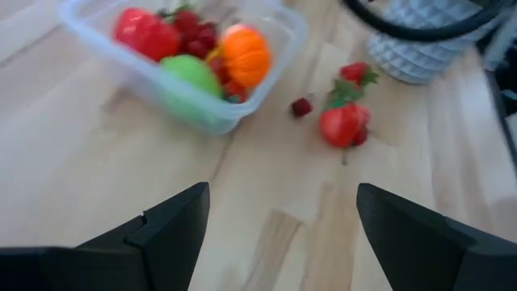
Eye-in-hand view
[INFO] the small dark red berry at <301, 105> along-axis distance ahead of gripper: 192 mm
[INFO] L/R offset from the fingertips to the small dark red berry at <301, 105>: 35 mm right
